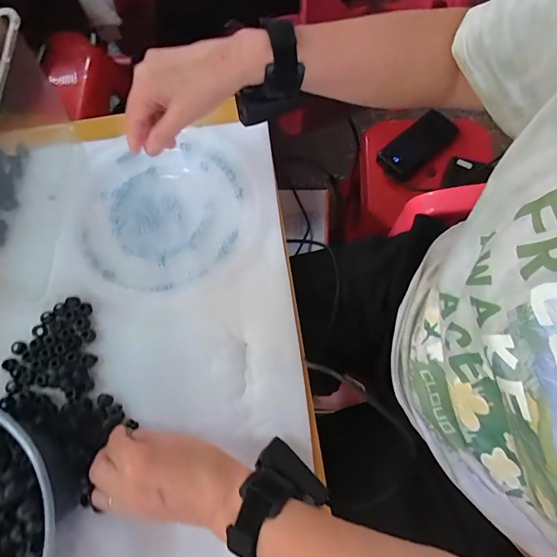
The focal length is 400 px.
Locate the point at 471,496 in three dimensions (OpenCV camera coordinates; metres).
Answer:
(0.197, 0.222, 0.406)

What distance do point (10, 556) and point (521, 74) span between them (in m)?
0.553

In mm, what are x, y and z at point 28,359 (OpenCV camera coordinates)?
(-289, 93, 458)

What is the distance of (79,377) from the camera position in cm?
44.9

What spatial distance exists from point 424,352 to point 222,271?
0.247 m

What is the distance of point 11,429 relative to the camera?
35.7 cm

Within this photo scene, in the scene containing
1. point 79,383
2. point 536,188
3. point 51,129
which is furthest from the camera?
point 51,129

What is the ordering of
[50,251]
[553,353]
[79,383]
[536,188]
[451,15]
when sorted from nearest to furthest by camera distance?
[553,353] < [536,188] < [451,15] < [79,383] < [50,251]

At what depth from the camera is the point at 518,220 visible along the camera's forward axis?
0.929 ft

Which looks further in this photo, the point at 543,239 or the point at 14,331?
the point at 14,331

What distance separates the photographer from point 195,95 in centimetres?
37.2

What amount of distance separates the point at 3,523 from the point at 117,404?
0.137m

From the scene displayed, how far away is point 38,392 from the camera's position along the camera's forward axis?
0.446 meters

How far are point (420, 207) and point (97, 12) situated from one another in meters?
0.784

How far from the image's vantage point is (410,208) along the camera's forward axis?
21.83 inches

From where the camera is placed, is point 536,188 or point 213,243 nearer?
point 536,188

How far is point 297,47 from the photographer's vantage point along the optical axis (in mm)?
360

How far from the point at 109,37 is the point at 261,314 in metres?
0.838

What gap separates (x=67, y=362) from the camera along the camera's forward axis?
1.487ft

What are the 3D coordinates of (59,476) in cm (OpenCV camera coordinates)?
(-22.4, 20.2, 40.6)

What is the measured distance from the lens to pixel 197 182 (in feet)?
1.733

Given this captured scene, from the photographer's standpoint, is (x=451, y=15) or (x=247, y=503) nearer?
(x=247, y=503)

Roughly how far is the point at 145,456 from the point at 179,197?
311 mm
